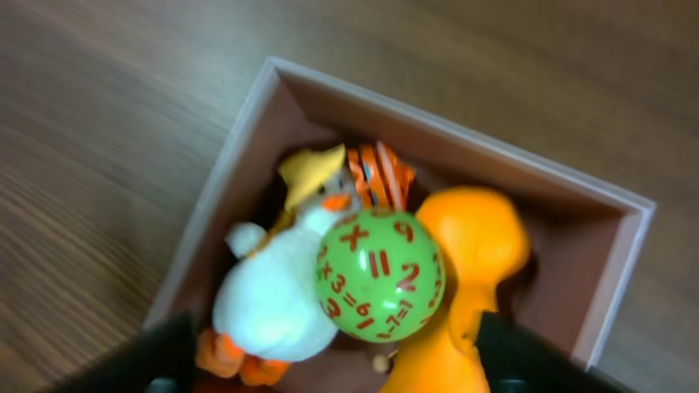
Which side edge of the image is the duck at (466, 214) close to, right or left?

Right

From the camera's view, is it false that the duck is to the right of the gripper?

No

